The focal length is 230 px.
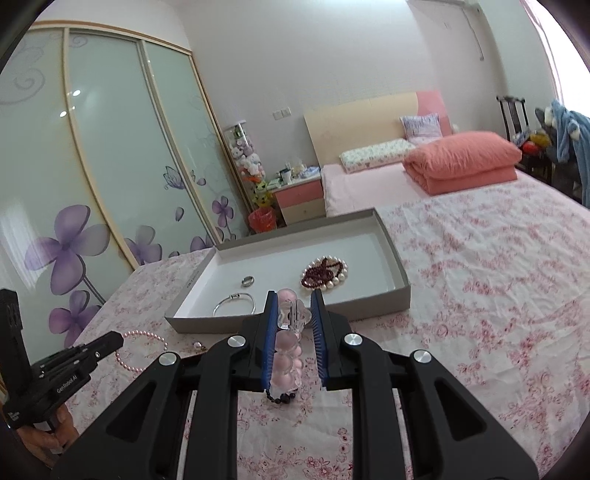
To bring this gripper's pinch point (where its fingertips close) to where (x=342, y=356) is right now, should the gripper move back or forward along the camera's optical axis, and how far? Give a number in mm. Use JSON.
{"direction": "back", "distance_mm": 56}

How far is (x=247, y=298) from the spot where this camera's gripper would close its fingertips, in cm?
21.6

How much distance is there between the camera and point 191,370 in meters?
0.066

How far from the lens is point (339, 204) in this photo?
1321 mm

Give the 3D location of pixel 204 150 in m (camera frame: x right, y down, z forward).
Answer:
(-0.820, -0.809, 1.852)

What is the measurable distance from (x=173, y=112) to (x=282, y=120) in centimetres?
107.7

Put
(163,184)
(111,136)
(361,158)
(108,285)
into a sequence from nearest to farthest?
(108,285) → (111,136) → (163,184) → (361,158)

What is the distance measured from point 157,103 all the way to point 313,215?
1699mm

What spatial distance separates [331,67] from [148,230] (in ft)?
7.010

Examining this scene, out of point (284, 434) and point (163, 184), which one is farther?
point (163, 184)

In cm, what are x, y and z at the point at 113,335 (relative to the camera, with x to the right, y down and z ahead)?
(-18.8, 9.9, 16.3)

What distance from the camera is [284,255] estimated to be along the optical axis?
0.400m

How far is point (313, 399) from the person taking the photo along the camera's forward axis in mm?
167

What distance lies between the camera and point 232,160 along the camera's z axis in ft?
7.612

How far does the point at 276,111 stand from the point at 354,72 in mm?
910

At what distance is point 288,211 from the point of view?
2164 millimetres

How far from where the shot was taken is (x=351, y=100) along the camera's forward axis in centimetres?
190.7

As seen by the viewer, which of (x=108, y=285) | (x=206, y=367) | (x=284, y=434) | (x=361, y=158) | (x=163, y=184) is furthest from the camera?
(x=361, y=158)

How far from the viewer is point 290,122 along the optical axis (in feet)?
6.834

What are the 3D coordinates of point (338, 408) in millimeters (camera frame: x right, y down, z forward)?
(37, 143, 151)

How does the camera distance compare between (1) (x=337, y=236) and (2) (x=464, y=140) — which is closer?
(1) (x=337, y=236)

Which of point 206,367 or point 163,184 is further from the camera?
point 163,184

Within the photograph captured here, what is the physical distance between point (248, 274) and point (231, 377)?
0.331m

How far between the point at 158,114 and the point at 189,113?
462mm

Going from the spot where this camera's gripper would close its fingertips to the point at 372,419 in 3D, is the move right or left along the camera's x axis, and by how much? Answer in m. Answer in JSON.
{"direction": "right", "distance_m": 0.019}

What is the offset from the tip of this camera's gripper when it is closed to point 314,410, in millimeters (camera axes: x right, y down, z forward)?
(16, 111, 27)

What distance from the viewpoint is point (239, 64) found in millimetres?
1801
